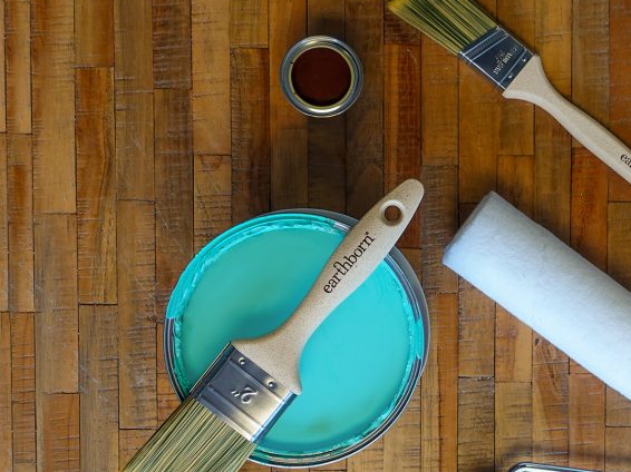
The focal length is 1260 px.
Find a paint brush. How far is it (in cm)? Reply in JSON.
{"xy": [253, 381], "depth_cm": 82.7}
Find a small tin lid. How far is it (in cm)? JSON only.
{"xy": [321, 76], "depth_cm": 90.6}
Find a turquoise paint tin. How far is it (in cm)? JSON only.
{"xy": [333, 355], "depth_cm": 86.0}
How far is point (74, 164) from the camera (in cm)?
92.4
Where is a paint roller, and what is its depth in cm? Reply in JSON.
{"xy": [595, 348], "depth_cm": 88.3}
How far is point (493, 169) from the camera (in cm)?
92.1
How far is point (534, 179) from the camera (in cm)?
92.3
